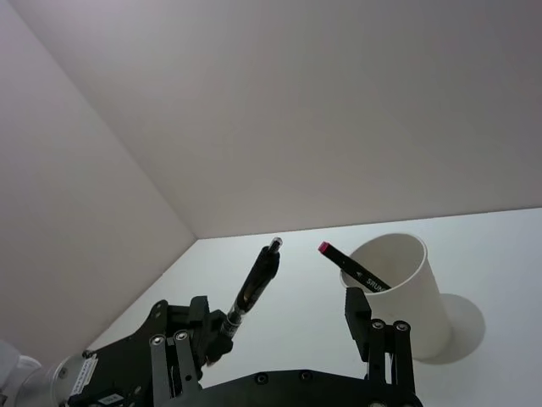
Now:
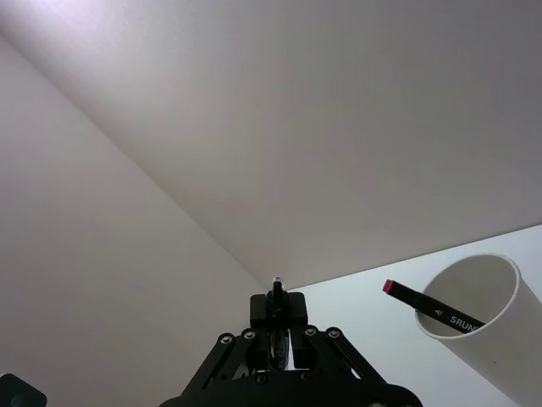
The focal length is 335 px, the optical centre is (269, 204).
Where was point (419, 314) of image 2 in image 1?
[343, 273]
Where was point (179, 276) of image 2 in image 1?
[108, 206]
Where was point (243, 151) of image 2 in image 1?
[201, 92]
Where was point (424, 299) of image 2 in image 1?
[349, 262]
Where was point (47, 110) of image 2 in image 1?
out of view
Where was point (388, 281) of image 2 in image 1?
[324, 243]
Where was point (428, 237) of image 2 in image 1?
[356, 210]
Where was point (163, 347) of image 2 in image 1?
[81, 273]
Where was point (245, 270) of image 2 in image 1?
[176, 211]
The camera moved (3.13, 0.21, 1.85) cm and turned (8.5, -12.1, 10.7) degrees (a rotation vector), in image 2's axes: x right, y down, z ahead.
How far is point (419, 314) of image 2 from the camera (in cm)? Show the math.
Same point in image 1: (343, 273)
Lens distortion: small
Without the rotation = (343, 273) rotated by (-8.5, 12.1, -10.7) degrees = (445, 310)
Shift in x = 445 − 419 = 26 px
Pixels from centre = 445 − 269 = 176 px
Depth = (focal length × move right − pixels from centre × move ahead) ÷ shift = (335 × 3.13 − 176 × 1.85) ÷ 26 = (1048.55 − 325.6) ÷ 26 = 722.95 ÷ 26 = 27.8 cm
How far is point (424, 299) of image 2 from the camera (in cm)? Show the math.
Same point in image 1: (349, 262)
Lens distortion: small
Without the rotation = (349, 262) rotated by (-8.5, 12.1, -10.7) degrees = (449, 297)
Shift in x = 449 − 424 = 25 px
Pixels from centre = 449 − 269 = 180 px
Depth = (focal length × move right − pixels from centre × move ahead) ÷ shift = (335 × 3.13 − 180 × 1.85) ÷ 25 = (1048.55 − 333) ÷ 25 = 715.55 ÷ 25 = 28.6 cm
